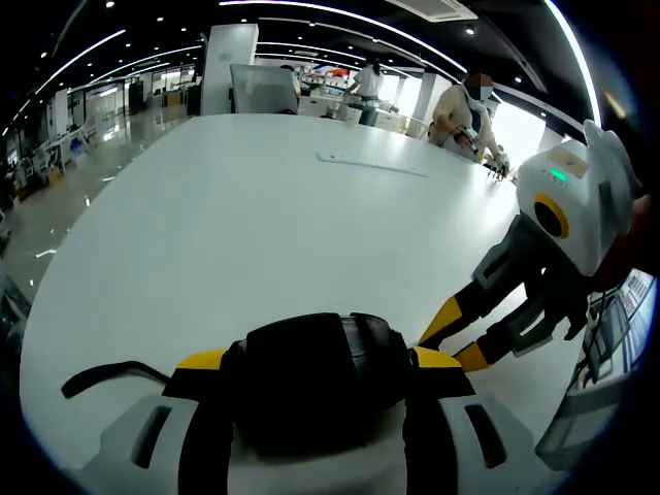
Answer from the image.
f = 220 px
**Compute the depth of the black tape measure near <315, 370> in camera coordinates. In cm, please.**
~6.5 cm.

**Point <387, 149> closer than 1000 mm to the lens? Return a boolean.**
True

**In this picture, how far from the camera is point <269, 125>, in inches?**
~24.8 in.

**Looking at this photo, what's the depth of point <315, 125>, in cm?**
~72.5 cm.

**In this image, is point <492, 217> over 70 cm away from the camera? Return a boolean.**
False

